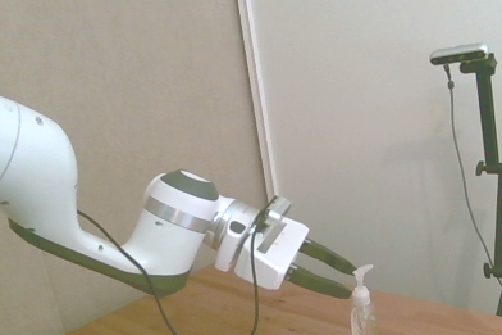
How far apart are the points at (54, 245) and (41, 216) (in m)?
0.048
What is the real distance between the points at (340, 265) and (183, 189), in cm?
29.4
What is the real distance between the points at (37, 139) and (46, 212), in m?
0.083
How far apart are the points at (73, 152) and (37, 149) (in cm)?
4.4
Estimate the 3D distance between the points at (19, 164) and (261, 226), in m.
0.373
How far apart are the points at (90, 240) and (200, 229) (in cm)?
15.2
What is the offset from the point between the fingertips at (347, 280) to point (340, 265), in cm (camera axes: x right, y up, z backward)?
-0.9, 1.9, -3.9
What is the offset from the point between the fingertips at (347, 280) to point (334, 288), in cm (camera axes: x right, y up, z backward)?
-2.3, -0.4, 4.7
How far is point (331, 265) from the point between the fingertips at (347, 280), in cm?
5.3
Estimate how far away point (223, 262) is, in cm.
74.4
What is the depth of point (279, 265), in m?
0.732
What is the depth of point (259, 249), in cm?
75.8
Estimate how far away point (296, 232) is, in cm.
85.0
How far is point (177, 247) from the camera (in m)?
0.702
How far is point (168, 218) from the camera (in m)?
0.695
